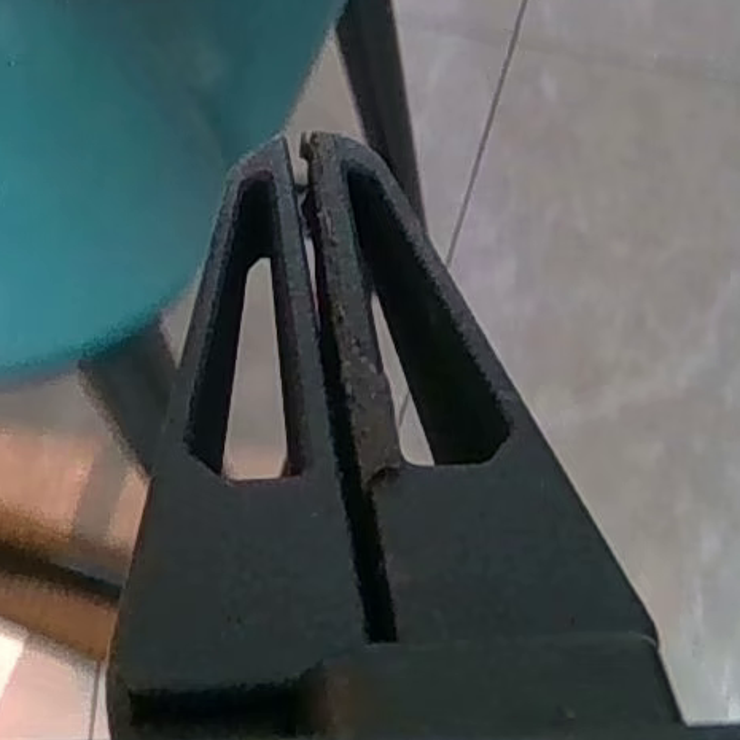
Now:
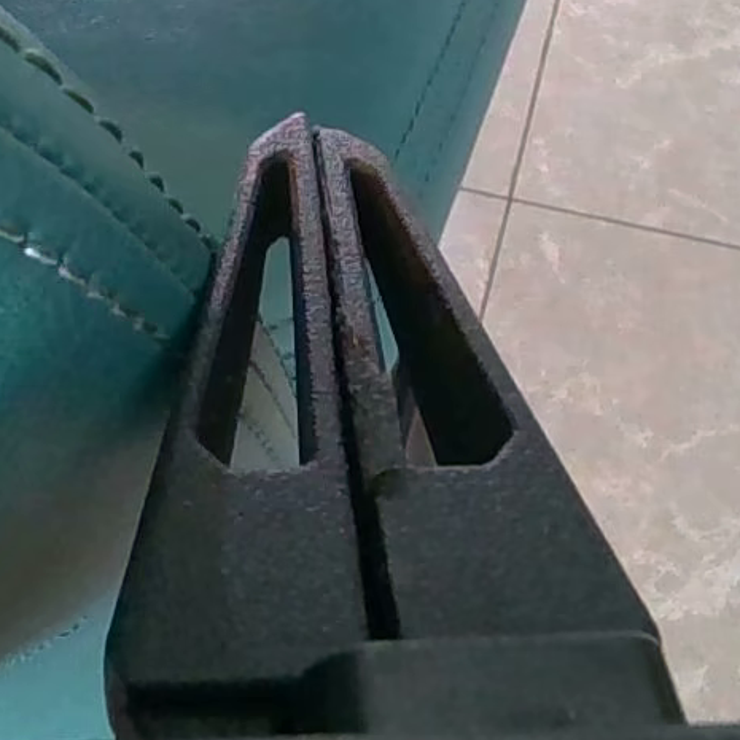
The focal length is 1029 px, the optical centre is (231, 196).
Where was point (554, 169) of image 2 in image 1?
[557, 11]
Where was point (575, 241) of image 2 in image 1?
[572, 76]
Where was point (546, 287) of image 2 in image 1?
[543, 119]
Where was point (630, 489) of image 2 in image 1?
[608, 293]
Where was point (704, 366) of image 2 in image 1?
[684, 186]
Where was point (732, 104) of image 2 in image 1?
out of view
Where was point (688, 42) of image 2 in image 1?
out of view
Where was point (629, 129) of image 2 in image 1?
out of view
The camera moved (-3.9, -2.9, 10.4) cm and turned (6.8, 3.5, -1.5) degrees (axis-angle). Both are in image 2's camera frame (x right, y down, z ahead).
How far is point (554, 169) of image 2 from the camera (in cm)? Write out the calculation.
Same point in image 1: (557, 11)
Lens distortion: small
With the camera's turn undone = (557, 11) rotated by (-6.8, -3.5, 1.5) degrees = (488, 145)
Parallax in x = 488 − 554 = -66 px
Pixels from centre = 488 − 231 = 257 px
Depth = (focal length × move right − pixels from centre × move ahead) / parallax = (1029 × (-3.9) − 257 × 10.4) / (-66) = (-4013.1 − 2672.8) / (-66) = -6685.9 / (-66) = 101.3 cm
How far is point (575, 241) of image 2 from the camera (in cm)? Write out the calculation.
Same point in image 1: (572, 76)
Lens distortion: small
With the camera's turn undone = (572, 76) rotated by (-6.8, -3.5, 1.5) degrees = (503, 208)
Parallax in x = 503 − 575 = -72 px
Pixels from centre = 503 − 231 = 272 px
Depth = (focal length × move right − pixels from centre × move ahead) / parallax = (1029 × (-3.9) − 272 × 10.4) / (-72) = (-4013.1 − 2828.8) / (-72) = -6841.9 / (-72) = 95.0 cm
